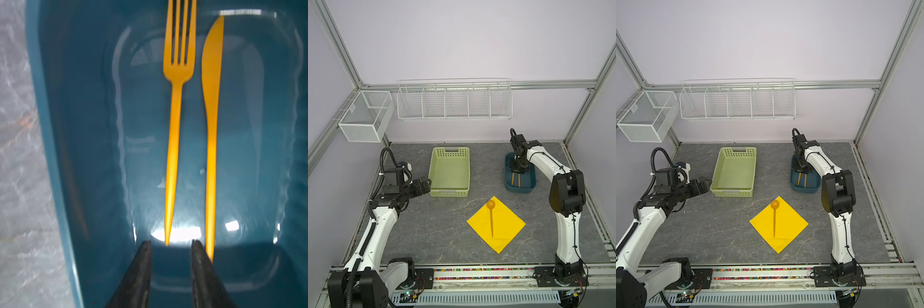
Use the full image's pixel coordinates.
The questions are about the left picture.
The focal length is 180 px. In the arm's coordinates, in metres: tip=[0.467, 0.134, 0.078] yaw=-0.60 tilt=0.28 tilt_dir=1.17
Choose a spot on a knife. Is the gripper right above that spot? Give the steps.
Knife: at (211, 108)
Spot straight below the gripper: (172, 200)
Error right in the image ≈ 0.030 m
Error up in the image ≈ 0.071 m
Image right, in the arm's axes = (cos(yaw), sin(yaw)) = (cos(-0.60), sin(-0.60)) = (0.825, -0.565)
Image up, in the arm's axes = (-sin(yaw), cos(yaw)) = (0.565, 0.825)
Move = error right × image right + error up × image up = 0.030 × (0.825, -0.565) + 0.071 × (0.565, 0.825) = (0.065, 0.042) m
Target = tip + move = (0.467, 0.134) + (0.065, 0.042) = (0.532, 0.176) m
Distance to move = √(0.065² + 0.042²) = 0.077 m
Lined up (within 0.02 m)? 0.077 ≥ 0.02, so no
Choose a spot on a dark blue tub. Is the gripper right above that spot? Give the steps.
Dark blue tub: at (58, 135)
Spot straight below the gripper: (172, 200)
Error right in the image ≈ -0.053 m
Error up in the image ≈ 0.057 m
Image right, in the arm's axes = (cos(yaw), sin(yaw)) = (cos(-0.60), sin(-0.60)) = (0.825, -0.565)
Image up, in the arm's axes = (-sin(yaw), cos(yaw)) = (0.565, 0.825)
Move = error right × image right + error up × image up = -0.053 × (0.825, -0.565) + 0.057 × (0.565, 0.825) = (-0.012, 0.077) m
Target = tip + move = (0.467, 0.134) + (-0.012, 0.077) = (0.455, 0.211) m
Distance to move = √((-0.012)² + 0.077²) = 0.078 m
Lined up (within 0.02 m)? 0.078 ≥ 0.02, so no
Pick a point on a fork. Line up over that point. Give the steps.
Fork: at (175, 122)
Spot straight below the gripper: (172, 200)
Error right in the image ≈ 0.001 m
Error up in the image ≈ 0.062 m
Image right, in the arm's axes = (cos(yaw), sin(yaw)) = (cos(-0.60), sin(-0.60)) = (0.825, -0.565)
Image up, in the arm's axes = (-sin(yaw), cos(yaw)) = (0.565, 0.825)
Move = error right × image right + error up × image up = 0.001 × (0.825, -0.565) + 0.062 × (0.565, 0.825) = (0.036, 0.051) m
Target = tip + move = (0.467, 0.134) + (0.036, 0.051) = (0.503, 0.185) m
Distance to move = √(0.036² + 0.051²) = 0.062 m
Lined up to begin with (within 0.02 m)? 0.062 ≥ 0.02, so no
